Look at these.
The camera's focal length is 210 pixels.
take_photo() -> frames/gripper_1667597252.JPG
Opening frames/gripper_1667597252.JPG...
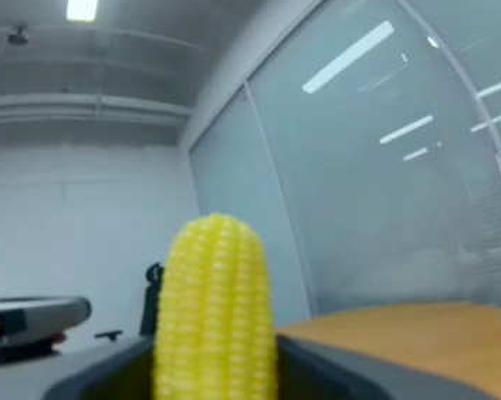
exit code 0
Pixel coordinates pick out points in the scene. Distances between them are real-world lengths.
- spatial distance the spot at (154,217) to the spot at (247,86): 1.5 meters
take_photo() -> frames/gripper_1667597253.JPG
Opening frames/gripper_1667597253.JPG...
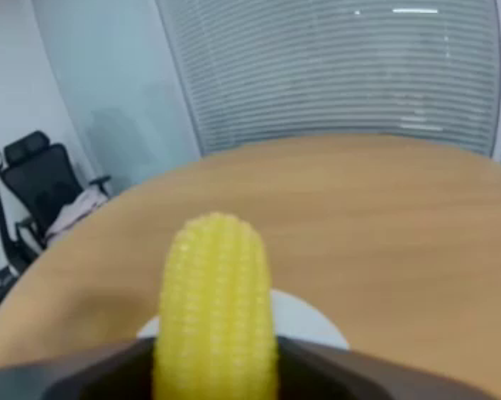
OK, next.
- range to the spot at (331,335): 0.1 meters
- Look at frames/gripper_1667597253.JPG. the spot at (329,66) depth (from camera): 0.6 meters
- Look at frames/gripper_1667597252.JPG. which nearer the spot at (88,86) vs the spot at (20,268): the spot at (20,268)
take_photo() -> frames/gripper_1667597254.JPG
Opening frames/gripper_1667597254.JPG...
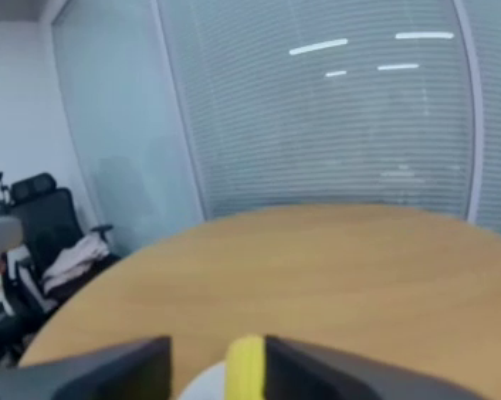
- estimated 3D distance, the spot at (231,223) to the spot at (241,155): 0.3 meters
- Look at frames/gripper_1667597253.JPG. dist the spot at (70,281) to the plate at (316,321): 0.3 meters
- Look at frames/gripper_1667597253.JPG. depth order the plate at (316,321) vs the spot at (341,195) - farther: the spot at (341,195)
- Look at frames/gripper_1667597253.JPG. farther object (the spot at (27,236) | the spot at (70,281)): the spot at (27,236)
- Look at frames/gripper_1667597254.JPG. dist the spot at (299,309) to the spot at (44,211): 1.8 meters
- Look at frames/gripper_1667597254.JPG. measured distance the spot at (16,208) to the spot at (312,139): 1.9 meters
